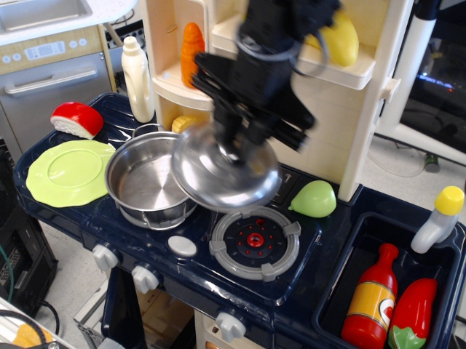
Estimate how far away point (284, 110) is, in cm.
30.4
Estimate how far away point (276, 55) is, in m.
0.27
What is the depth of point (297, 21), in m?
0.24
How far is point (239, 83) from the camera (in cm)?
30.1
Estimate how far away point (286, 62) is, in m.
0.29
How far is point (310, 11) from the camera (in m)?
0.24
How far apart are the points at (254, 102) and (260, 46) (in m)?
0.05
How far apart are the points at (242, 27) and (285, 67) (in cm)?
4.2
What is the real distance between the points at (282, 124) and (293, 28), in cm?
8.6
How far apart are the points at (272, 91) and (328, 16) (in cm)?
6.3
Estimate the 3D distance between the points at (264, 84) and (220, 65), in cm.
4.8
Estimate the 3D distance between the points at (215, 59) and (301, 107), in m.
0.07
